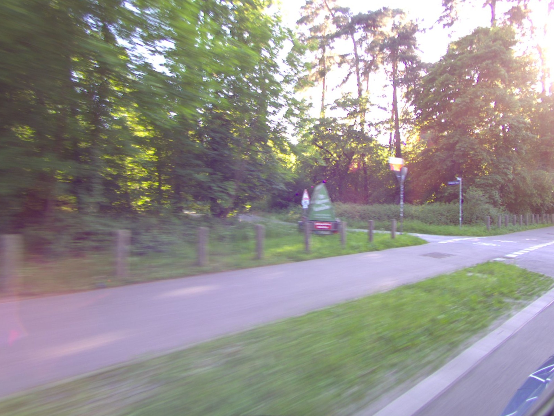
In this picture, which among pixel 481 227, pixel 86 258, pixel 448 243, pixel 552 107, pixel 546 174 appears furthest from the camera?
pixel 552 107

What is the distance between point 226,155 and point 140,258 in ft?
38.7

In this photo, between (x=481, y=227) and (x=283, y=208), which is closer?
(x=481, y=227)

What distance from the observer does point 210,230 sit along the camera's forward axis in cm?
1073

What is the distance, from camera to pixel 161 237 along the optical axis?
7.91 meters

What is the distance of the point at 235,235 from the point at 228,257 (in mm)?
2884

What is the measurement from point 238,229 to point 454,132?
2232 centimetres

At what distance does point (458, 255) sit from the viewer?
10.4m

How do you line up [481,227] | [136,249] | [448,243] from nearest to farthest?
1. [136,249]
2. [448,243]
3. [481,227]

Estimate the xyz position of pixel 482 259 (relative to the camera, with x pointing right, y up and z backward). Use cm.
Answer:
(577, -139, -994)

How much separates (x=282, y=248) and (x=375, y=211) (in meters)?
15.9

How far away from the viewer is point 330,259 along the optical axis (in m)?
8.81

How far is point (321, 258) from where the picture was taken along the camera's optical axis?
899 cm

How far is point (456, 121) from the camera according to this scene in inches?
1242

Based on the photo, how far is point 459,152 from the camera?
27273mm

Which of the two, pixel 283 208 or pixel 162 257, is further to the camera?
pixel 283 208

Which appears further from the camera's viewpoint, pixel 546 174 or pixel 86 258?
pixel 546 174

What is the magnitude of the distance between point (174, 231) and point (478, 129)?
30.0m

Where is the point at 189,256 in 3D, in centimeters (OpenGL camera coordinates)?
(-196, -104, -763)

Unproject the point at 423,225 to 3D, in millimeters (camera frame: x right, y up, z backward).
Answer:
(8119, -915, -19385)

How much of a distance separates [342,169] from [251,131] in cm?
2651

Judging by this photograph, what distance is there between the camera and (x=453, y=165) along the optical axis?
32202mm

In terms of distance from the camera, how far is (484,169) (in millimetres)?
28096
